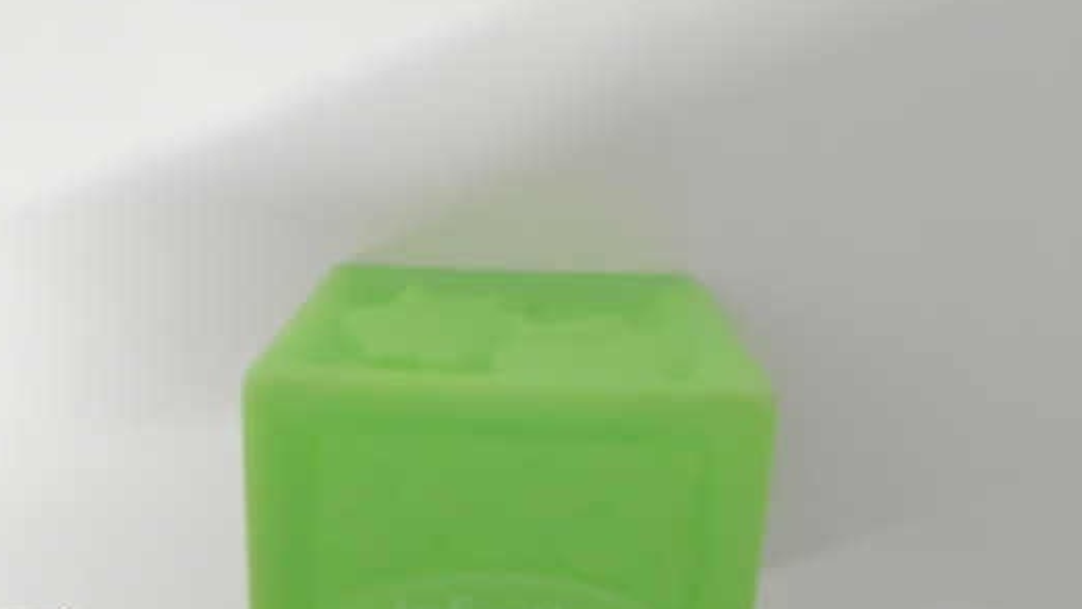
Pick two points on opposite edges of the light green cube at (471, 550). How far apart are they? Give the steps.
Actual span ≈ 5.2 cm
Edge pixels: (250, 545), (759, 557)
Span in the image = √((759 - 250)² + (557 - 545)²) = 509 px
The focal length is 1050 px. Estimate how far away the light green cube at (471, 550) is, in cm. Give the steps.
Distance from the camera = focal length × actual span / span in the image = 1050 × 5.2 / 509 = 10.7 cm
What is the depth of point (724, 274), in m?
0.152
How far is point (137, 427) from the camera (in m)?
0.159
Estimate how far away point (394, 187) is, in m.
0.148
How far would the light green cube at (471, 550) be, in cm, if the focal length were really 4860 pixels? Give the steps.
Distance from the camera = focal length × actual span / span in the image = 4860 × 5.2 / 509 = 49.7 cm
